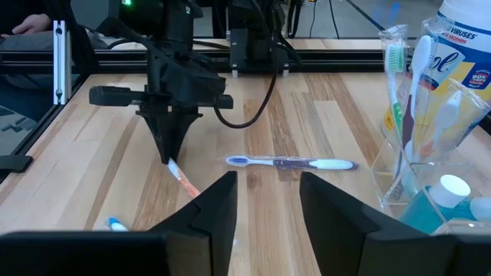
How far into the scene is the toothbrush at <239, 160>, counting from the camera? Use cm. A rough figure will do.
35 centimetres
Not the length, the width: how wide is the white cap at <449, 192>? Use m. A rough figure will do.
0.03 metres
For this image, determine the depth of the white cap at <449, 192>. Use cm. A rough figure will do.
21 centimetres
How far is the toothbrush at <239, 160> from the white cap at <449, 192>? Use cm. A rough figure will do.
23 centimetres
